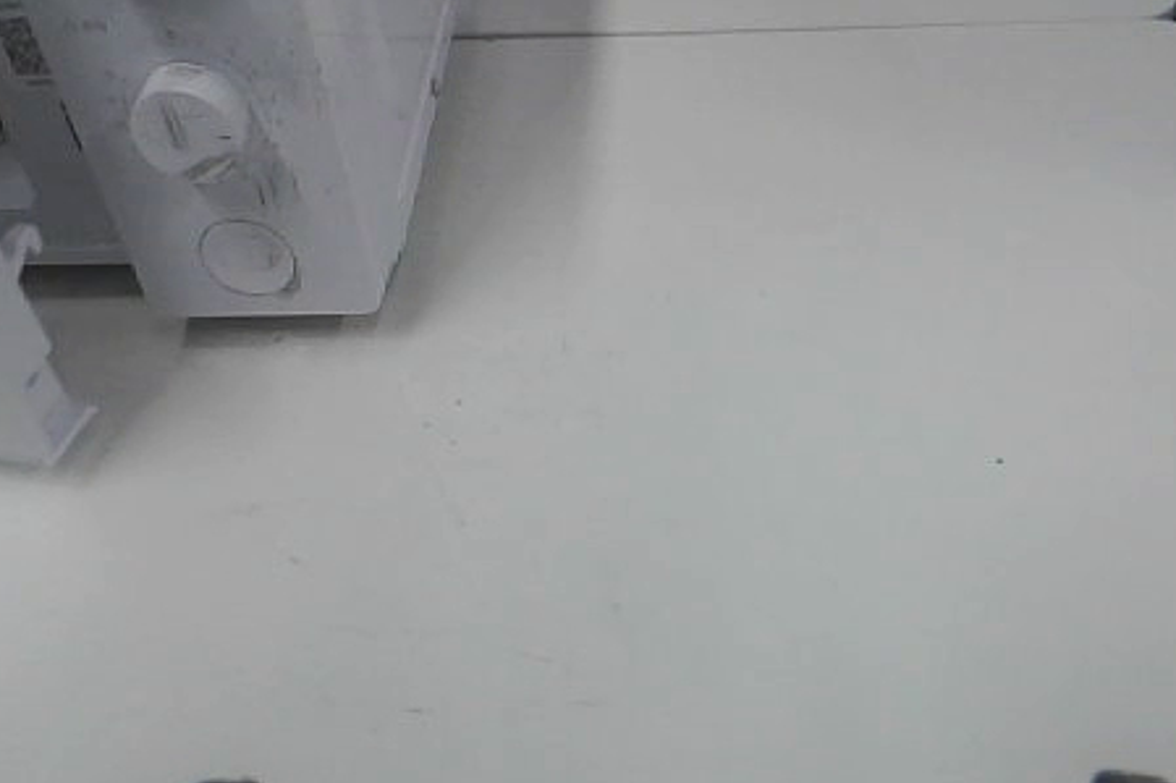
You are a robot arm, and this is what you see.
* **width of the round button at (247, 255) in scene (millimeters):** 35
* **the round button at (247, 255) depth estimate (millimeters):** 501
